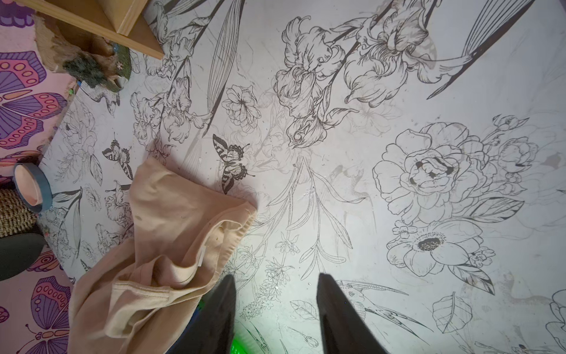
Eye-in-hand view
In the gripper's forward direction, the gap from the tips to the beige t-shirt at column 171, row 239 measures 165 mm.
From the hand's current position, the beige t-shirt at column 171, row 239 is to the left.
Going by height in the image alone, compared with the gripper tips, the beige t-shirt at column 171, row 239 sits higher.
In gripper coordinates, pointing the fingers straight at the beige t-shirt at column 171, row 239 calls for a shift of 165 mm left and 131 mm down.
